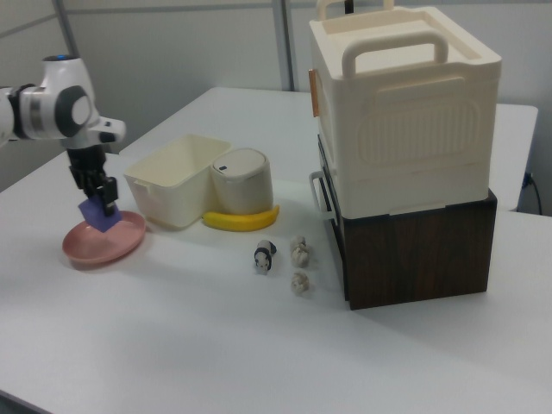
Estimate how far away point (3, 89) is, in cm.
96.2
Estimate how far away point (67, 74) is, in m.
0.984
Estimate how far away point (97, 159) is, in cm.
110.9
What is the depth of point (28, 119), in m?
0.939
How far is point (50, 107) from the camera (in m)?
0.932
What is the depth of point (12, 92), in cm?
94.9
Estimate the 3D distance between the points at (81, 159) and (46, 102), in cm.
18.2
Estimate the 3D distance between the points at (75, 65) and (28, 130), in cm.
15.6
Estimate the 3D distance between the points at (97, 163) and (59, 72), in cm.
21.0
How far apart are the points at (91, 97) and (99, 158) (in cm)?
13.0
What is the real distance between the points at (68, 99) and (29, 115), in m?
0.072
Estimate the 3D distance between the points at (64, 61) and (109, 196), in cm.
29.3
